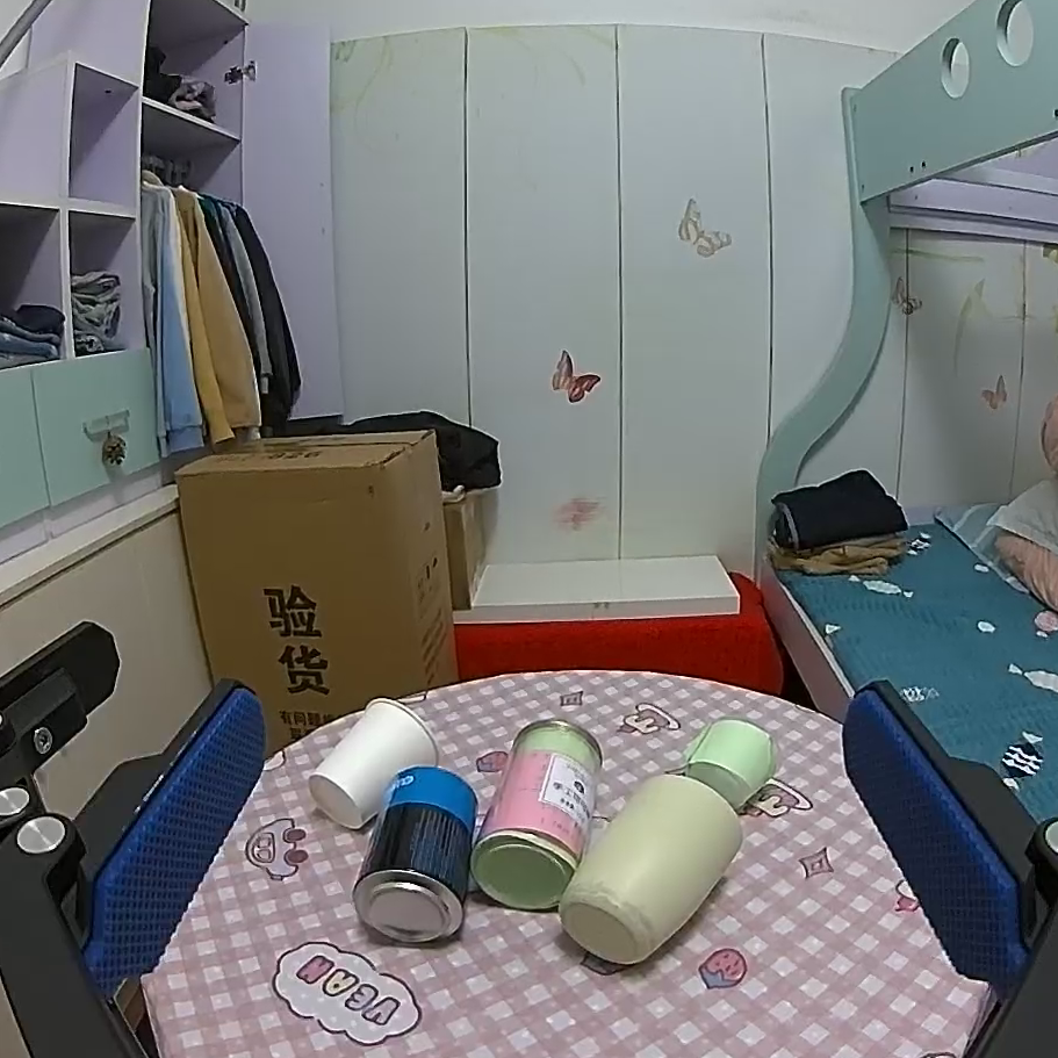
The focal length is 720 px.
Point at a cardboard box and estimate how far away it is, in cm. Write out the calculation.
Pixel: (469, 512)
Edge pixels: (469, 490), (469, 606)
Size in pixels = 606 - 490 = 116 px
True size ≈ 27.4 cm
Depth = focal length · true size / size in pixels = 720 · 27.4 / 116 = 170.1 cm
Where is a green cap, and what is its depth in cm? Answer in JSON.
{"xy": [734, 758], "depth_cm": 46.7}
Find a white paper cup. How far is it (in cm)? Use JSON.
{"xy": [391, 738], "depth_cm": 49.9}
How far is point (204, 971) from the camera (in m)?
0.320
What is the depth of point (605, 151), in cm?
169.9
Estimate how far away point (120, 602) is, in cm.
103.4
